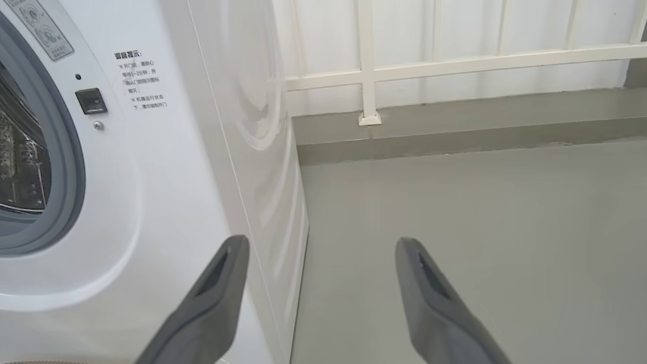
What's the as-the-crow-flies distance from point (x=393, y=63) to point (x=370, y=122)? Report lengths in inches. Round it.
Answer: ~7 inches
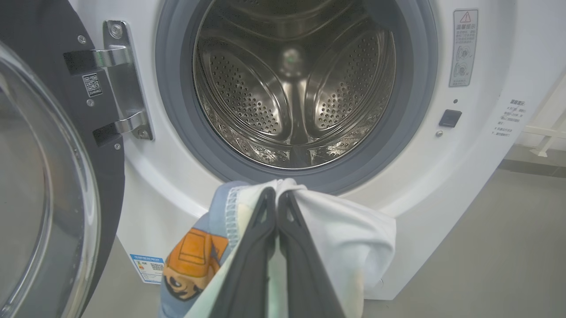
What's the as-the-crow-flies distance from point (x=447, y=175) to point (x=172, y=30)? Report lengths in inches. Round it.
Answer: ~15 inches
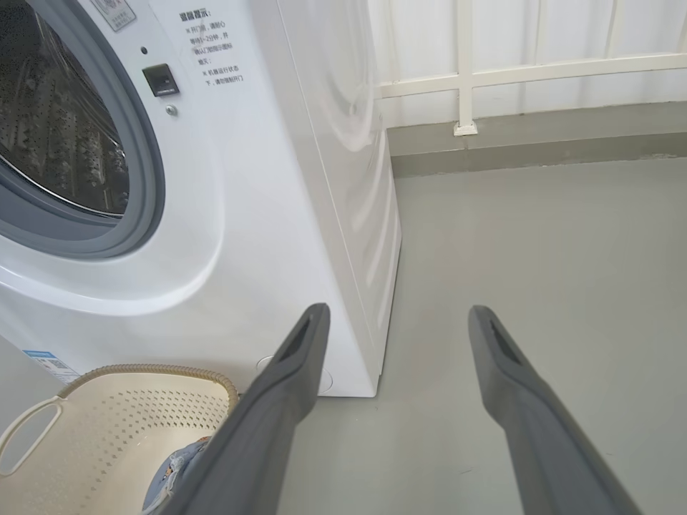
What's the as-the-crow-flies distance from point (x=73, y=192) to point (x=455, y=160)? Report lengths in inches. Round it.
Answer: ~33 inches
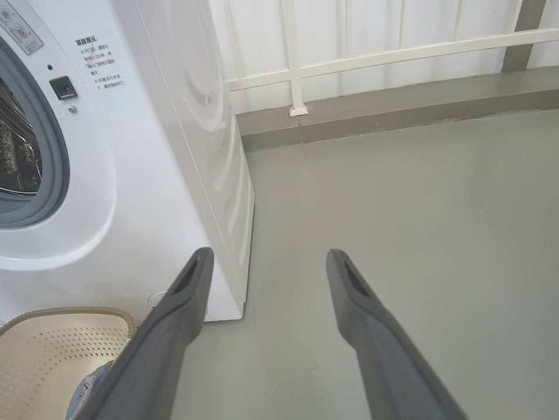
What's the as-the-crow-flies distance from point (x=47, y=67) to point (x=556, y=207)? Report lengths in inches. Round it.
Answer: ~37 inches
